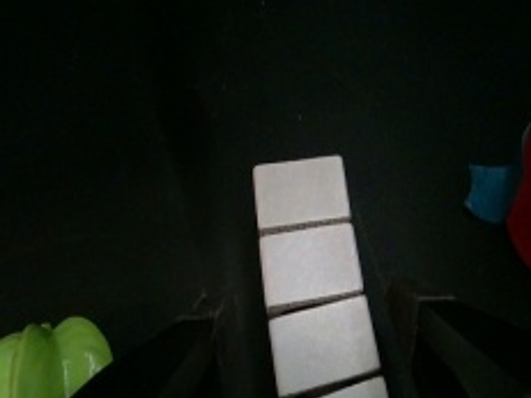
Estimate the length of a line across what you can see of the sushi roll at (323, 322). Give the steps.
Actual span ~ 3.6 cm
Edges: (269, 333), (368, 313)
Apparent span = sqrt((368 - 269)**2 + (333 - 313)**2) = 101 px
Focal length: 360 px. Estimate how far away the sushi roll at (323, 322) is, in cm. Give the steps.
Depth = focal length * actual span / apparent span = 360 * 3.6 / 101 = 12.8 cm
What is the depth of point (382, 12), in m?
0.216
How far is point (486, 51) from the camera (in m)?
0.209
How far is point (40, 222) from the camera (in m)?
0.170
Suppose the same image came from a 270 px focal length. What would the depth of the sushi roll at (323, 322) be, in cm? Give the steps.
Depth = focal length * actual span / apparent span = 270 * 3.6 / 101 = 9.6 cm
